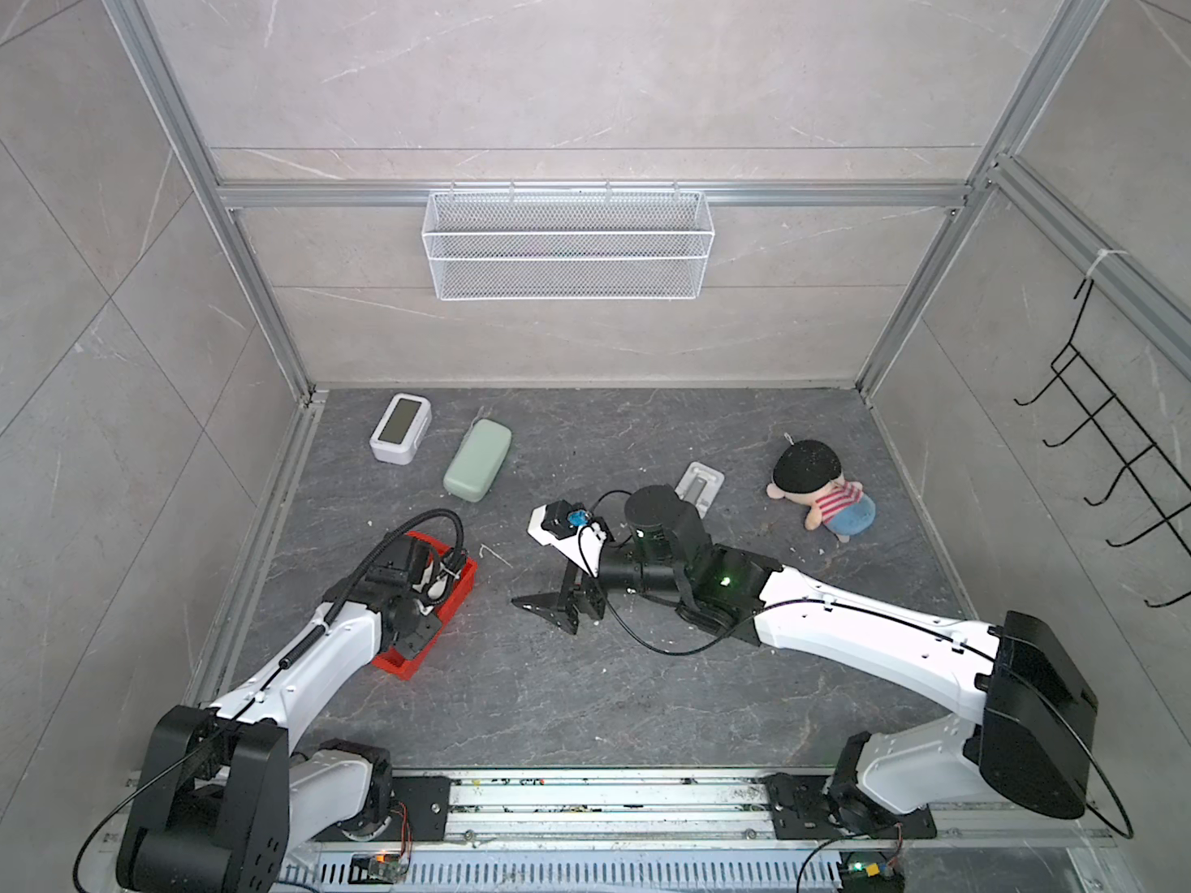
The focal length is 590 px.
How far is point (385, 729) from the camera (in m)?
0.817
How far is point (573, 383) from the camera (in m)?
1.264
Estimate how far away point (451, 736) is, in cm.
81.0
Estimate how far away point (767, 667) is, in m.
0.870
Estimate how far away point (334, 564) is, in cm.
97.5
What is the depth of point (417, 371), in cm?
126.0
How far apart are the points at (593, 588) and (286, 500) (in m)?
0.689
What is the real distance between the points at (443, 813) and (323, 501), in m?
0.551
